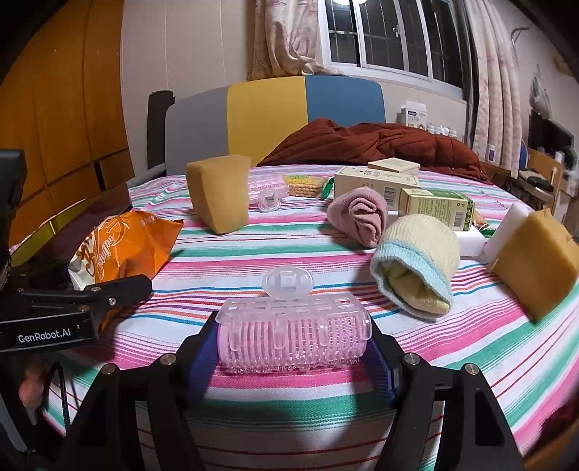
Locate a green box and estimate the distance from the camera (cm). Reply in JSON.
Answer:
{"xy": [438, 207], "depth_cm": 15.2}

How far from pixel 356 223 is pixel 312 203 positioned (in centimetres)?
11.5

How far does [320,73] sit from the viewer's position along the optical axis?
81.5 centimetres

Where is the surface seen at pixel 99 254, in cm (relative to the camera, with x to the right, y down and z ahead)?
(-13.2, 0.0, 11.4)

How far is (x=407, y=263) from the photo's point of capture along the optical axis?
107mm

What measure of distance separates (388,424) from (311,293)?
0.093 metres

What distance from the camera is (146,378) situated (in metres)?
0.063

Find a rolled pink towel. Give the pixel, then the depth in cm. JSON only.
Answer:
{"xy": [358, 214], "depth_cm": 16.8}

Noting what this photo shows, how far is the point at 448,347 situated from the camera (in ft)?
0.304

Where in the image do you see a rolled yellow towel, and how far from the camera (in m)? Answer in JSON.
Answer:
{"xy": [416, 261], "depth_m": 0.107}

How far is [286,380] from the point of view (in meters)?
0.092

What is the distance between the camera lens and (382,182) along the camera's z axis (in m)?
0.206

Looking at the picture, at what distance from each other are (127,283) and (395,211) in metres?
0.241

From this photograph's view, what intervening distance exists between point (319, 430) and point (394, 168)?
0.292 m

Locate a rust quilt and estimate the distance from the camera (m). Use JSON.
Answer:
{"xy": [380, 145], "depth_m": 0.434}

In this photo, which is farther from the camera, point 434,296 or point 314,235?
point 314,235

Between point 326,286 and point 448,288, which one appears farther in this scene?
point 326,286

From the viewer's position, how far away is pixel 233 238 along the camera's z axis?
208 mm

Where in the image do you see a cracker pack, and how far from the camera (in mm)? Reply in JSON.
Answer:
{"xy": [304, 185], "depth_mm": 297}

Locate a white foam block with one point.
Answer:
(507, 225)

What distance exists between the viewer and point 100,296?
0.092 metres

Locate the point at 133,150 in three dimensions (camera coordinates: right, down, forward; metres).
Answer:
(-1.091, -0.732, 1.161)

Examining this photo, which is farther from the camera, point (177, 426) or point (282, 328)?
point (282, 328)
